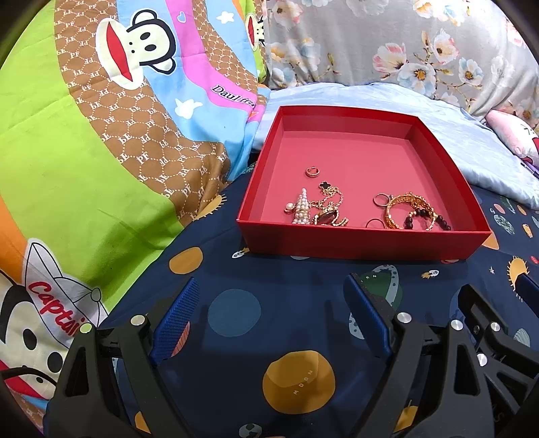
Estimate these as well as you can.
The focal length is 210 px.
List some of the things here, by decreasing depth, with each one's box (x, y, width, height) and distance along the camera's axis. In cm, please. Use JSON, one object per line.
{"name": "red box", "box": [237, 106, 254, 154], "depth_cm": 26.8}
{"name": "gold ring", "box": [305, 166, 15, 12], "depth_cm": 25.5}
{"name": "pearl hair clip", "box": [284, 188, 26, 36], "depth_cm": 19.8}
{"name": "black bead bracelet", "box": [404, 209, 47, 22], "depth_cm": 18.4}

